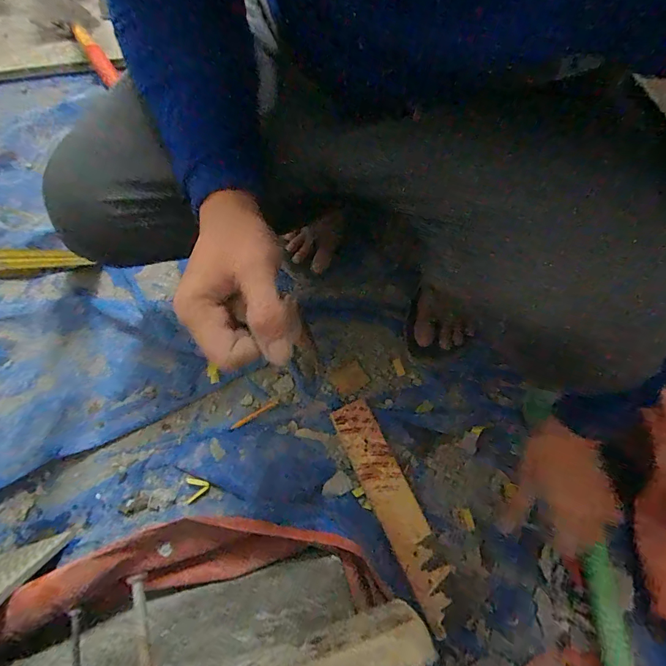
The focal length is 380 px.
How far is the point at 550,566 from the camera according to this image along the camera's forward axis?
0.488m

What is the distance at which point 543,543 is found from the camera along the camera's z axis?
497mm

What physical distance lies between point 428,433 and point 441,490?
78 millimetres

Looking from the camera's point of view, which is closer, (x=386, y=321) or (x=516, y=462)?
(x=516, y=462)

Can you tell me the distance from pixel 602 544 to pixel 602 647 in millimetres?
109

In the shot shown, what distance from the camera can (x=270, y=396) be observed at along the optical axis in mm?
567

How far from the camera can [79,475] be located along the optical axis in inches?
20.59

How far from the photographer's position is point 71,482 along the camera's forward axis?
518 millimetres

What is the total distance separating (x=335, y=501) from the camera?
513 mm

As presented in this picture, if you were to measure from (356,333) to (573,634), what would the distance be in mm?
460

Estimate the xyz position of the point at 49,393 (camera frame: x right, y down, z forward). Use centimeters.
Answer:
(-41.7, 8.9, 56.5)

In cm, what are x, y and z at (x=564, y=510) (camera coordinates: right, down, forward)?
(30.0, 23.1, 49.8)

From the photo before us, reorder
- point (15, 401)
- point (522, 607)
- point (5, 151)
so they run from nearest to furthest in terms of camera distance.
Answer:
1. point (522, 607)
2. point (15, 401)
3. point (5, 151)

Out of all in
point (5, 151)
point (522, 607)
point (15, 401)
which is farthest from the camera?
point (5, 151)

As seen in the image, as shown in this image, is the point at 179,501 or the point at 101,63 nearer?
the point at 179,501

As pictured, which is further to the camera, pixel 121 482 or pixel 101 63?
pixel 101 63

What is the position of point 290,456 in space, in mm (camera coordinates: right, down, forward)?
(-59, 171, 533)

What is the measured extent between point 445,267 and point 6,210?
2.413ft

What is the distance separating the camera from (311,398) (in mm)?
568

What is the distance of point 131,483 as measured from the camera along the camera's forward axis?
51.9 centimetres

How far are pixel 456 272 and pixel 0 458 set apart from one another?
0.707 meters

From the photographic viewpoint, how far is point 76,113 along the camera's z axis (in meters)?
0.758

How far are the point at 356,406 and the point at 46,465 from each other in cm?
43.2
